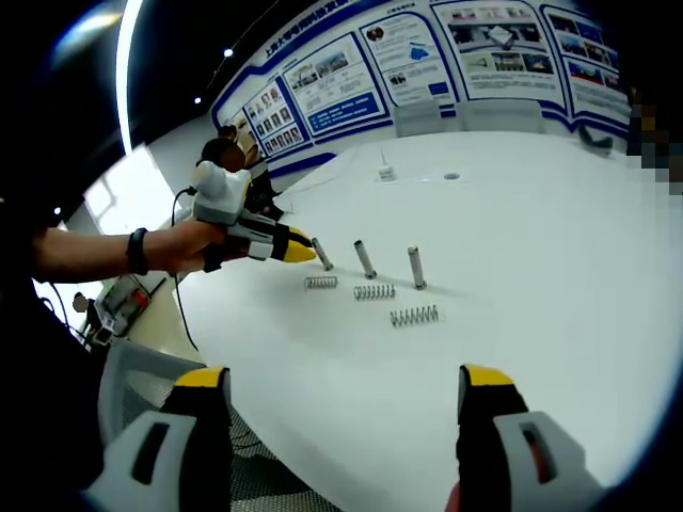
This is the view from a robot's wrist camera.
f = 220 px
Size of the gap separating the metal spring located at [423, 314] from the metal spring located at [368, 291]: 1.2 inches
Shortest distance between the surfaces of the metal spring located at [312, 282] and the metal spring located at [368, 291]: 1.4 inches
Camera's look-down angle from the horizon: 33 deg
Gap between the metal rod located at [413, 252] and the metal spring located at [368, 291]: 1.0 inches
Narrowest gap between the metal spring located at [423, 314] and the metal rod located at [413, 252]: 1.2 inches
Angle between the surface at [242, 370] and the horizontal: 0 deg
